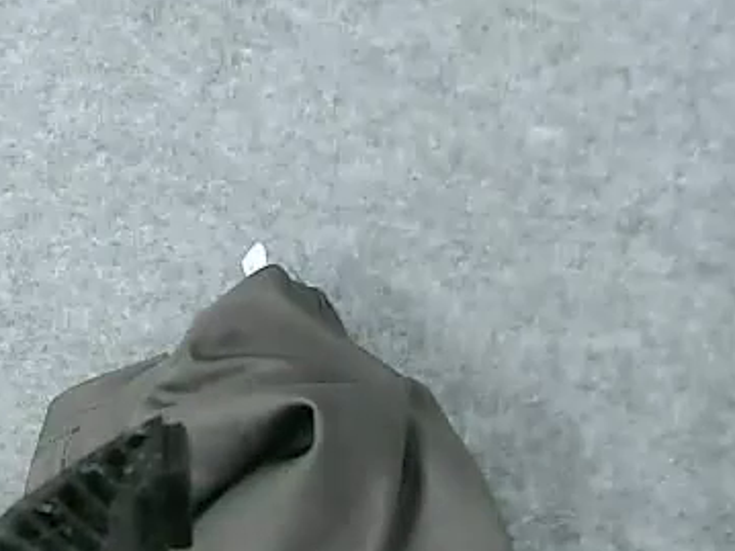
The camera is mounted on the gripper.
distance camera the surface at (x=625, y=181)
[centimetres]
38.6 centimetres

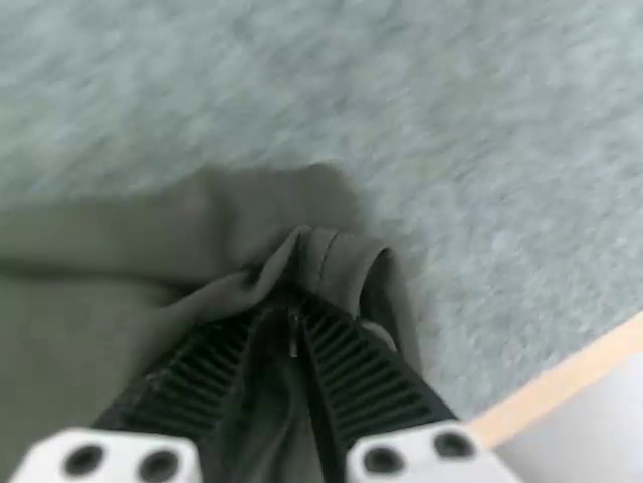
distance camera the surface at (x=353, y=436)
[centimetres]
8.3 centimetres

